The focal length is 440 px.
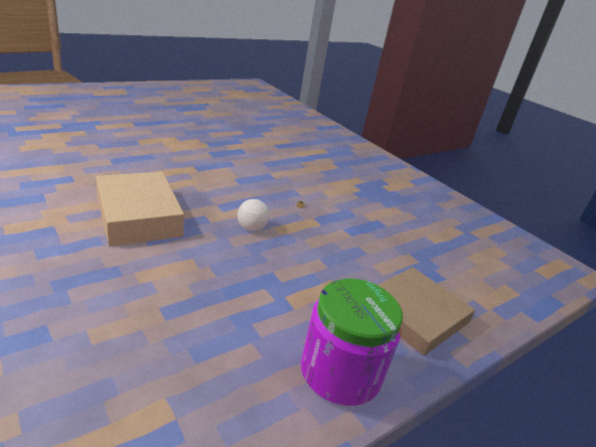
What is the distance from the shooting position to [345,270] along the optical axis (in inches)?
24.46

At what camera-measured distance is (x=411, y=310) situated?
0.535 metres

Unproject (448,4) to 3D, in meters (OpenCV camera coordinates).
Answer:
(0.782, -1.139, 2.314)

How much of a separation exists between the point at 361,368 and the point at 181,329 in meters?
0.202

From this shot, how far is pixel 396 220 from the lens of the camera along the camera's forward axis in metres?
0.763

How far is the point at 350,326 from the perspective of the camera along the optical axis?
15.38 inches

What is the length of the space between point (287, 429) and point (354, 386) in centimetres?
7.2

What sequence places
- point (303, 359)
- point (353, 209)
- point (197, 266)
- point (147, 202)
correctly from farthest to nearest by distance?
point (353, 209), point (147, 202), point (197, 266), point (303, 359)

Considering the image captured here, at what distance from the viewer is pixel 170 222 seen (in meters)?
0.605

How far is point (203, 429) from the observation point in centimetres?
39.2

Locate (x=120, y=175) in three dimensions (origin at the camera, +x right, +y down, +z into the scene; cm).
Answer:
(-27.0, -7.3, 66.9)

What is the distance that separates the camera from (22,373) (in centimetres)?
40.9

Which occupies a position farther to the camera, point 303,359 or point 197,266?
point 197,266

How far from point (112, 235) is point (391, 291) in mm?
366

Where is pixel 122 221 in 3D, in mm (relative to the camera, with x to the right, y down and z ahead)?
(-228, -2, 572)

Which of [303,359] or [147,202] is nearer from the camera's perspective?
[303,359]

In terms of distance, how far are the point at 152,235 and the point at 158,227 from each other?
0.047ft

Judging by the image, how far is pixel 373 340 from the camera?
388 mm

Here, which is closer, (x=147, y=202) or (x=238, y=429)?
(x=238, y=429)

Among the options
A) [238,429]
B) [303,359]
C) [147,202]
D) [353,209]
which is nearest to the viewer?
[238,429]

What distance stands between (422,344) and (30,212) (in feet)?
1.802

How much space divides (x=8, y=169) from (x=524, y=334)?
2.613 feet

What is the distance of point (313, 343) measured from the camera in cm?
42.0
